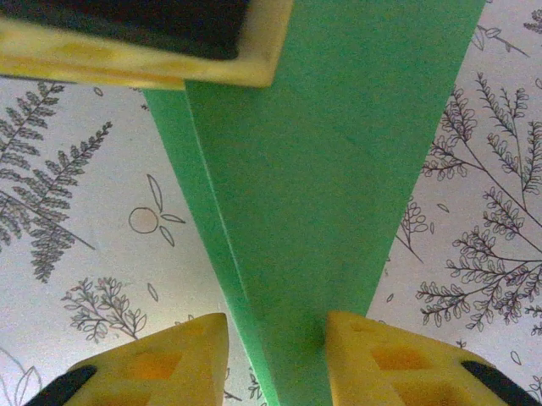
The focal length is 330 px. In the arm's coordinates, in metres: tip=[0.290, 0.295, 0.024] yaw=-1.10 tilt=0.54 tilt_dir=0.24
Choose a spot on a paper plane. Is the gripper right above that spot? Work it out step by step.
Paper plane: pixel (330, 186)
Going straight down, the gripper lands at: (277, 328)
Gap right in the picture ≈ 0.014 m
Gap up in the picture ≈ 0.039 m
Picture right, in the arm's axes = (cos(yaw), sin(yaw)) = (cos(-1.10), sin(-1.10)) = (0.454, -0.891)
Picture up, in the arm's axes = (-sin(yaw), cos(yaw)) = (0.891, 0.454)
Move = gap right · picture right + gap up · picture up = 0.014 · (0.454, -0.891) + 0.039 · (0.891, 0.454) = (0.041, 0.005) m
Goal = tip + move = (0.290, 0.295) + (0.041, 0.005) = (0.331, 0.300) m
Distance to move = √(0.041² + 0.005²) = 0.041 m
Lined up (within 0.02 m)? 0.041 ≥ 0.02, so no
